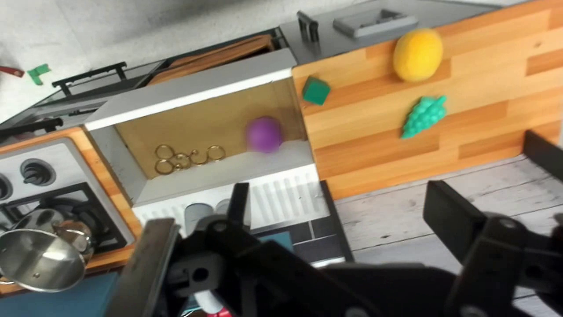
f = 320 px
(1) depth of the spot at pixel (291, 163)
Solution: 54.8 cm
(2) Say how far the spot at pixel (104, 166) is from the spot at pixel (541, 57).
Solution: 66.7 cm
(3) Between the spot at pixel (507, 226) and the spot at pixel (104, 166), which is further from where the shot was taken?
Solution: The spot at pixel (104, 166)
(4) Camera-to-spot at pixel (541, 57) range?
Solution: 45.8 cm
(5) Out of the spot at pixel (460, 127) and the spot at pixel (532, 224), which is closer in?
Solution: The spot at pixel (532, 224)
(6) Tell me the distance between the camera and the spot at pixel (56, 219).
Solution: 47.6 cm
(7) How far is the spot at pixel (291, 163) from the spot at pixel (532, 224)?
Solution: 35.0 cm
